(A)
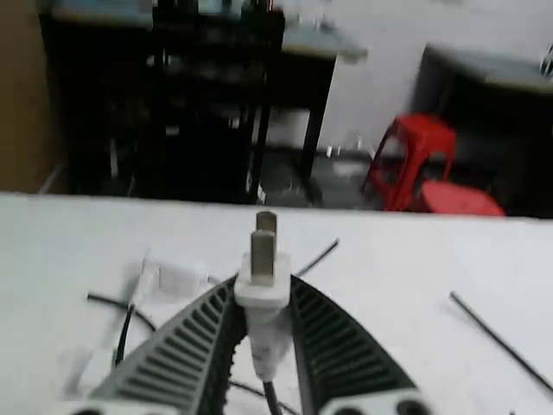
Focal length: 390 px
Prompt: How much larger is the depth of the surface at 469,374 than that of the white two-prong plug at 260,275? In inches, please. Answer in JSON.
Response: {"value_in": 7.6}

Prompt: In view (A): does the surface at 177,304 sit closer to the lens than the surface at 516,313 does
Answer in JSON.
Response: {"value": true}

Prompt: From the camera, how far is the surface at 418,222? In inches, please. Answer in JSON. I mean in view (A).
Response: {"value_in": 18.4}

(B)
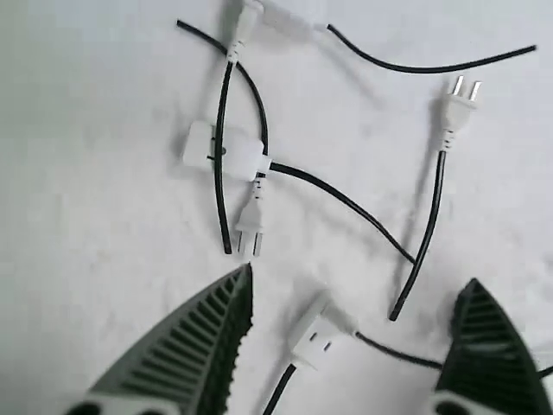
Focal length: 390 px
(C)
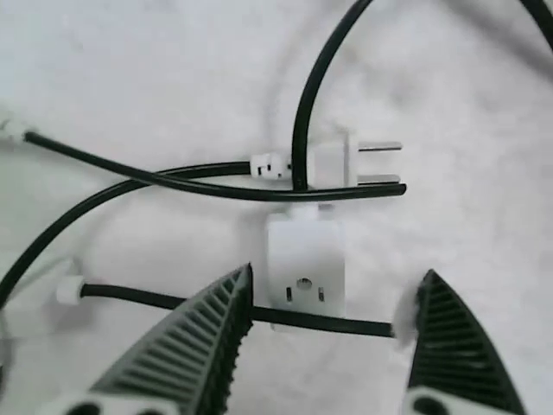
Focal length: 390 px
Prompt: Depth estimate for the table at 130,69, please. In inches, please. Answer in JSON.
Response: {"value_in": 5.2}

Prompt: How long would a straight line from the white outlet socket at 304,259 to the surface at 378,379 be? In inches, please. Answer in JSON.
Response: {"value_in": 3.8}

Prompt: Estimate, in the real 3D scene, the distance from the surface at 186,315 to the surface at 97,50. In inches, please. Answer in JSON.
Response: {"value_in": 3.5}

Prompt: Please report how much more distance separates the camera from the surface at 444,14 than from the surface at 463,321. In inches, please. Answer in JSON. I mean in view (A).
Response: {"value_in": 58.8}

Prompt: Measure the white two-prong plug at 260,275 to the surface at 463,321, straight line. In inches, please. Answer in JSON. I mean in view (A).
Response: {"value_in": 12.1}

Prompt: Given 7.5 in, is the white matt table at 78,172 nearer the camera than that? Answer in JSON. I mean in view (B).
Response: {"value": false}

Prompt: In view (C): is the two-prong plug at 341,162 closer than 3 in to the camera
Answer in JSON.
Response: {"value": false}

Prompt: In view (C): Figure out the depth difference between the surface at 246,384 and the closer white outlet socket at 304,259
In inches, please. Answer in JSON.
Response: {"value_in": 1.9}

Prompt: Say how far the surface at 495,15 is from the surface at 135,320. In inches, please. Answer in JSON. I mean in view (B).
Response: {"value_in": 12.2}

